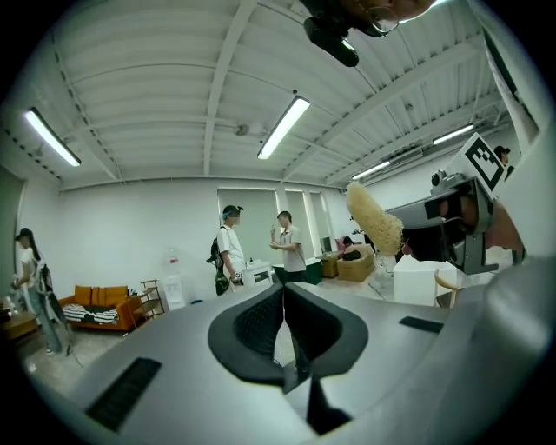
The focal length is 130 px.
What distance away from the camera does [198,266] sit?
2.077 m

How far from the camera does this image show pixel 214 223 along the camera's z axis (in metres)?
2.414

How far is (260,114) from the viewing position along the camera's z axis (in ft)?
4.822

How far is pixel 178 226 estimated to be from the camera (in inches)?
79.67

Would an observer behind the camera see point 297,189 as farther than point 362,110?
Yes

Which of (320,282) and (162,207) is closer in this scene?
(162,207)

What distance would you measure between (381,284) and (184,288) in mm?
3556

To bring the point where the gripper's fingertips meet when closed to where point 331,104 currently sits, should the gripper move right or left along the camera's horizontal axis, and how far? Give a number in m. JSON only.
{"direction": "right", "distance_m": 0.719}

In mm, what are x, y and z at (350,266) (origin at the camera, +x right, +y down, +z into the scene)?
(1498, 972, 2468)

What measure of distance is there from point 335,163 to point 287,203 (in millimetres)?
1691

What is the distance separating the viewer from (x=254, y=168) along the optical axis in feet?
9.278

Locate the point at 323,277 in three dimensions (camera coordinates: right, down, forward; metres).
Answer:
(1.109, 1.439, 3.024)

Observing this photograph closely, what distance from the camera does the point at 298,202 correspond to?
3.801 m

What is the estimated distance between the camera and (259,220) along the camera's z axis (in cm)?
300.3

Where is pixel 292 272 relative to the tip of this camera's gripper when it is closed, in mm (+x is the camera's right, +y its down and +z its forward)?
(178, 688, 1663)

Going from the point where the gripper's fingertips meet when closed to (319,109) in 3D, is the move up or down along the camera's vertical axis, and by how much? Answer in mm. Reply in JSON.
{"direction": "up", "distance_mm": 1629}

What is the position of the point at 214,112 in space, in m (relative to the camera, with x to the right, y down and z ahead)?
(-0.723, -1.200, 1.120)

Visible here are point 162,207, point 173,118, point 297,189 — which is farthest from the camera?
point 297,189

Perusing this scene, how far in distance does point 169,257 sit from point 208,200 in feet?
4.205

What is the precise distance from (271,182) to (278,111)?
194.8 centimetres

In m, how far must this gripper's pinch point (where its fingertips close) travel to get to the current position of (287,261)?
1.747

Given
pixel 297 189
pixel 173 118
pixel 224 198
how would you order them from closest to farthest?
pixel 173 118 → pixel 224 198 → pixel 297 189

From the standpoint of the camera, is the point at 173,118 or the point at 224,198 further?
the point at 224,198

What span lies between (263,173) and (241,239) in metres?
1.596

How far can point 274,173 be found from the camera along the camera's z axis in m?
3.142

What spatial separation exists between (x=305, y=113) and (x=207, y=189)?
2245 millimetres

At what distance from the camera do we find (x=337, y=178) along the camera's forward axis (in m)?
3.681
